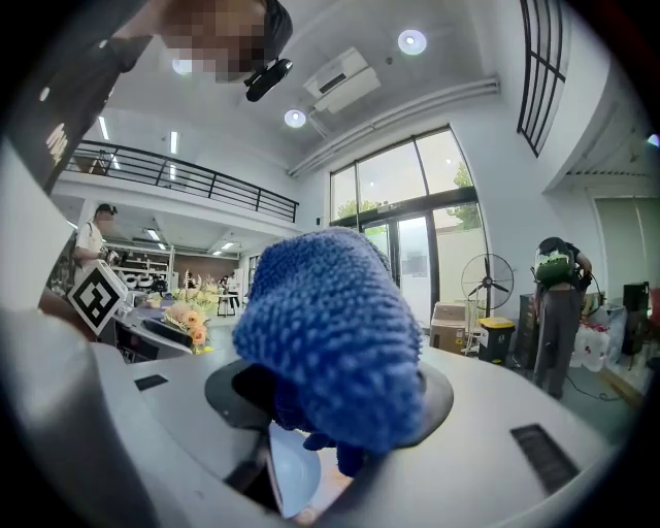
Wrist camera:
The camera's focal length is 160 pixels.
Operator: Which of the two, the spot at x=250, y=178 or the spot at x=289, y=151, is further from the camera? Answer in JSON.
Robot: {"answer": "spot at x=289, y=151"}
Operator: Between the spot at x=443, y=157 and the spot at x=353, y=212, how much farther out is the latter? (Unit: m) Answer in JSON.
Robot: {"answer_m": 1.4}
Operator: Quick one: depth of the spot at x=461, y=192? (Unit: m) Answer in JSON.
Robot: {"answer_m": 2.3}
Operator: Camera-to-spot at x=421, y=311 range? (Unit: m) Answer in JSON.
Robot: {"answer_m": 2.6}
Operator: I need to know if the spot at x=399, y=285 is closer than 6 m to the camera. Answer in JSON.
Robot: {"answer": true}
